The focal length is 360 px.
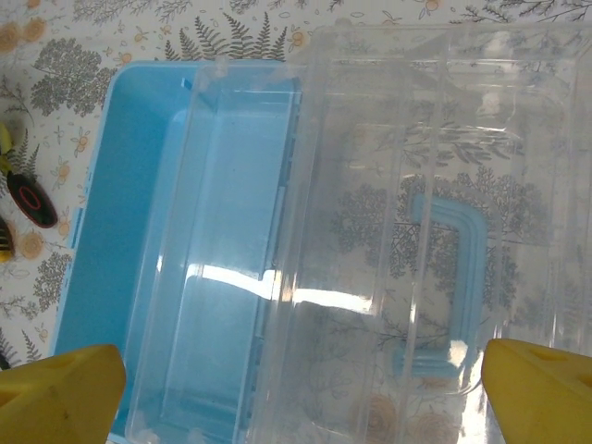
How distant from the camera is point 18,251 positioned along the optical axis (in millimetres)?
370

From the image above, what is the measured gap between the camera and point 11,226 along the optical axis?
14.85 inches

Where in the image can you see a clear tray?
[232, 278]

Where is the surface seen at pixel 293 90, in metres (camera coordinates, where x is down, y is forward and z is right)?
(-0.087, 0.238, -0.003)

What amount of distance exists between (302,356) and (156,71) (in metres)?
0.246

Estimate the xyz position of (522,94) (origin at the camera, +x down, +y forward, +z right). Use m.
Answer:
(-0.096, 0.269, 0.168)

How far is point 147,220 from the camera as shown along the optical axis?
33.0 centimetres

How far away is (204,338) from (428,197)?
214 mm

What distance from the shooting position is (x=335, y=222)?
0.291 m

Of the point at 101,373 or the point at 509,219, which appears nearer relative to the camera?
the point at 101,373

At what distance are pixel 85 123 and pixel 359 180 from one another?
0.953 feet

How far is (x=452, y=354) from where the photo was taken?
256 mm

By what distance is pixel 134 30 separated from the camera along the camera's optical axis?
0.373 m

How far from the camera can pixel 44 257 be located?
0.360m

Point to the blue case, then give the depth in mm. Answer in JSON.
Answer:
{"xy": [121, 232], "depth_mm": 303}

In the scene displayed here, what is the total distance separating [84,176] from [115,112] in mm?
115

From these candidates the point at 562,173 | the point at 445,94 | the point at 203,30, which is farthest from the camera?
the point at 203,30

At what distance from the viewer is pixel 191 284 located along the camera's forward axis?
0.313m

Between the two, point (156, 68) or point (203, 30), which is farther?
point (203, 30)
